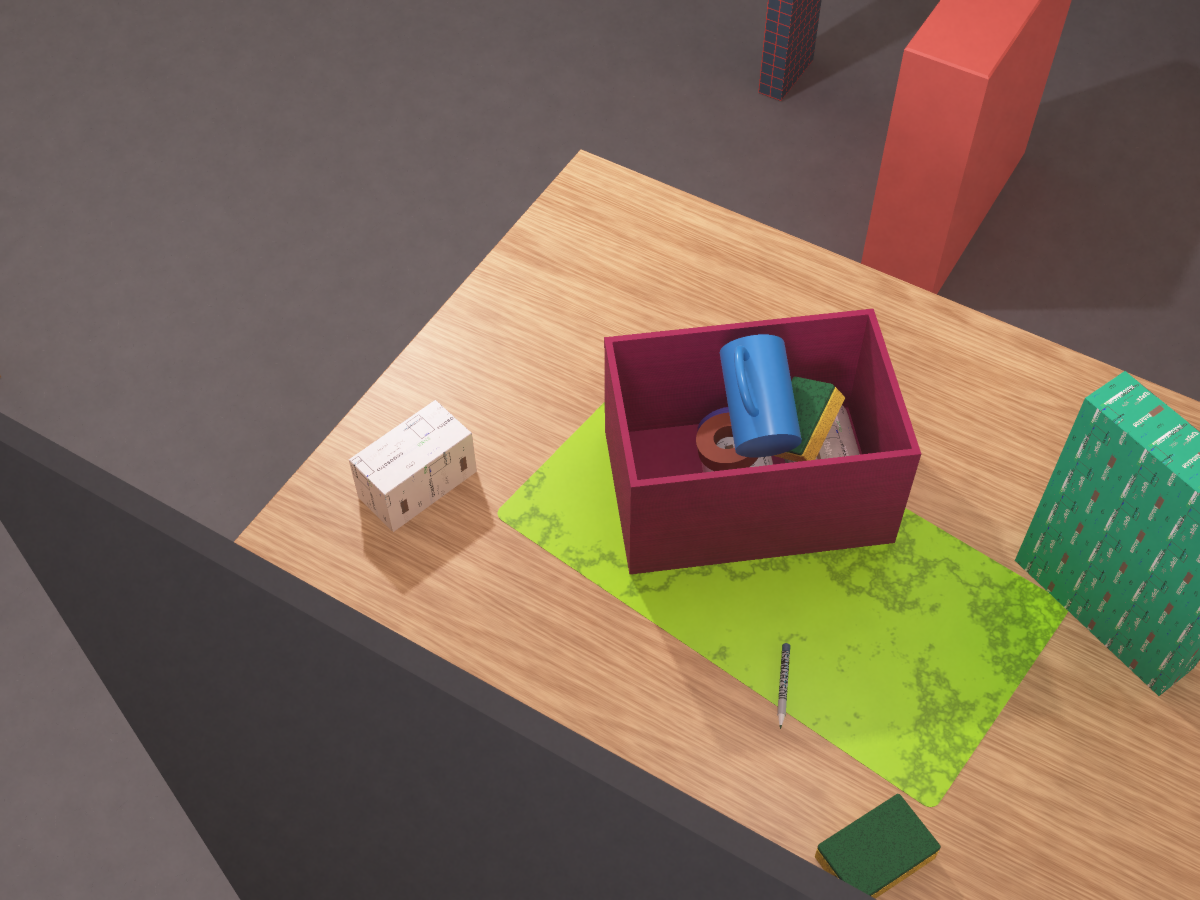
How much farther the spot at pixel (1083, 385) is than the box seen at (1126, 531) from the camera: 0.33 m.
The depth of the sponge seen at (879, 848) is 1.36 m.
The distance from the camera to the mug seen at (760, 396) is 1.49 m.
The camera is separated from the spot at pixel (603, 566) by 1.58 m.
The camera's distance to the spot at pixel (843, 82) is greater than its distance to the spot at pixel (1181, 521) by 2.11 m.
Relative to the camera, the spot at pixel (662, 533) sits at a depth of 1.52 m.
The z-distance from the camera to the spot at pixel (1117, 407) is 1.34 m.
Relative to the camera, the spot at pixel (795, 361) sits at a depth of 1.62 m.
